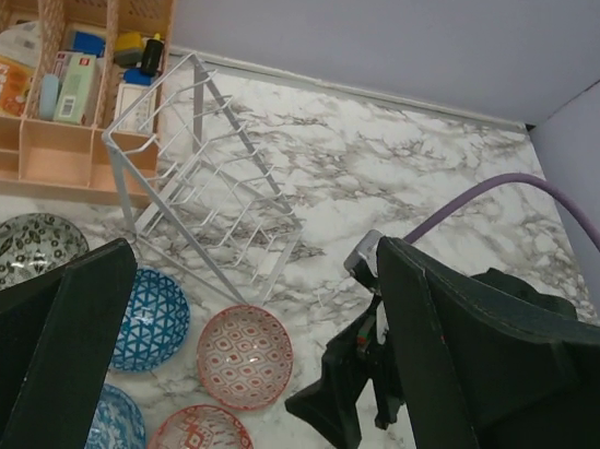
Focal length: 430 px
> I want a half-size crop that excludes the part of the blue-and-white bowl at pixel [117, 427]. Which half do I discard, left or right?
left
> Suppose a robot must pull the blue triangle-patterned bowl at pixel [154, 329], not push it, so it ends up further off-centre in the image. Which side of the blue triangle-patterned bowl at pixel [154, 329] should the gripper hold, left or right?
left
